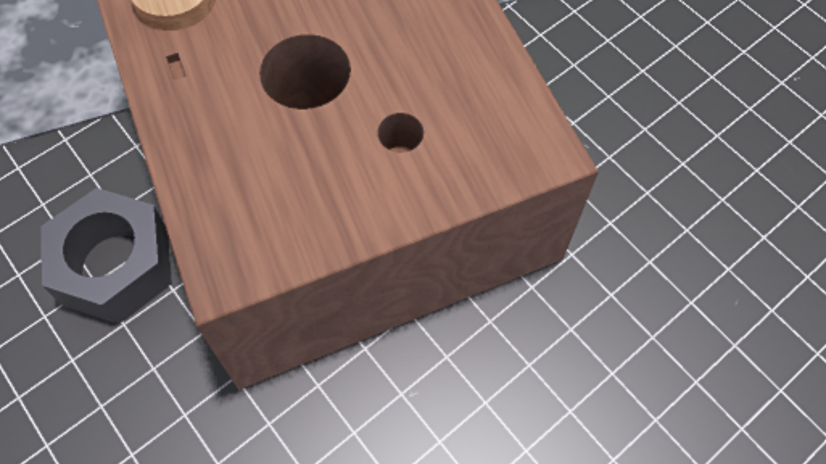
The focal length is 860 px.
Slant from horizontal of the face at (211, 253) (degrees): 0 deg
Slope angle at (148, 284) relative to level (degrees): 90 deg
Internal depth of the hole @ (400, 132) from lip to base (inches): 0.8 inches
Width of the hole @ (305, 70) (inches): 1.1 inches
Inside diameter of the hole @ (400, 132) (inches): 0.6 inches
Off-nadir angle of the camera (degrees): 24 deg
